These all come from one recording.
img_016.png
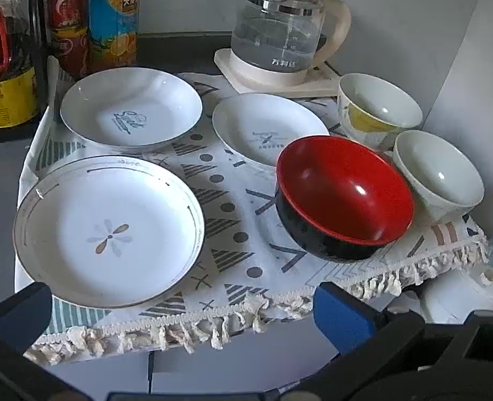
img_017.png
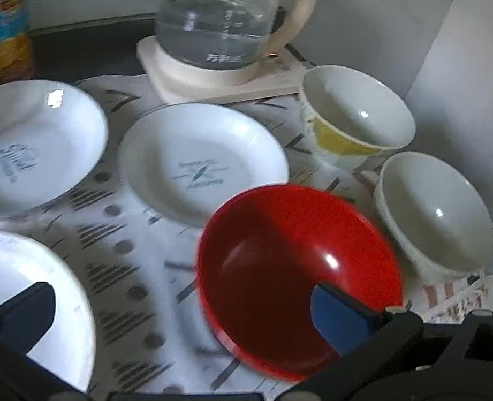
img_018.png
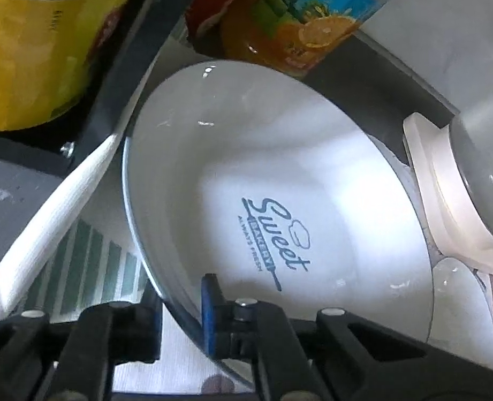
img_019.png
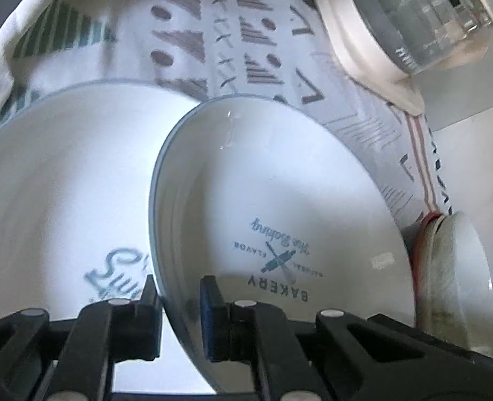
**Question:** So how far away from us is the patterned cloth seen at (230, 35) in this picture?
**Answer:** About 0.330 m

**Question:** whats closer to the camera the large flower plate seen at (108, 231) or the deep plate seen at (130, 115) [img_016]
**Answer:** The large flower plate

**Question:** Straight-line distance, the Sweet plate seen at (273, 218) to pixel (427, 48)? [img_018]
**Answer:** About 0.283 m

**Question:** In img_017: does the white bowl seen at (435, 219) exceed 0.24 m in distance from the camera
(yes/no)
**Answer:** Yes

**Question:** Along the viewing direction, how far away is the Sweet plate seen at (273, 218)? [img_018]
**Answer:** About 0.216 m

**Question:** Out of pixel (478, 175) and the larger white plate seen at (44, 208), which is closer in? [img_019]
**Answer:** The larger white plate seen at (44, 208)

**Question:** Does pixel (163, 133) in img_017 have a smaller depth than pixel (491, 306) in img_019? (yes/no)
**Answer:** No

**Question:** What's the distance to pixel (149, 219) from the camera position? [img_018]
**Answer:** About 0.161 m

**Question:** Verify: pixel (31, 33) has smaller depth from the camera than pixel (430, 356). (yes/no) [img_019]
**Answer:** No

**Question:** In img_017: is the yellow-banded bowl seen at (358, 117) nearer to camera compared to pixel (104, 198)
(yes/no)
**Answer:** No

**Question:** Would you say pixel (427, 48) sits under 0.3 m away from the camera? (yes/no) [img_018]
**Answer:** No

